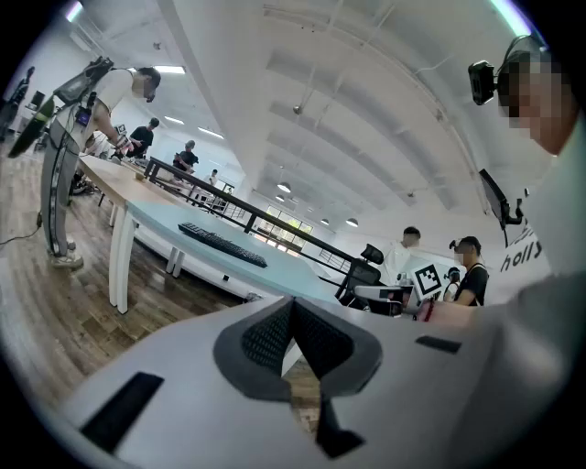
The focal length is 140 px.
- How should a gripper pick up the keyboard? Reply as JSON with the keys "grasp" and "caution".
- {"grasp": "Close the jaws across its narrow width near the middle, then lift it level.", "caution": "Squeeze gently and avoid pressing down on the keys."}
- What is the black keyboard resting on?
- The keyboard is lying on the light-coloured tabletop.
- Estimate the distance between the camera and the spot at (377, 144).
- 2663 mm
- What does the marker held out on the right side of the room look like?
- It is a white square printed with a blocky black-and-white pattern, like a fiducial tag.
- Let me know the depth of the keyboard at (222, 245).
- 596 mm
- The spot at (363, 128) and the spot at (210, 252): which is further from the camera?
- the spot at (363, 128)
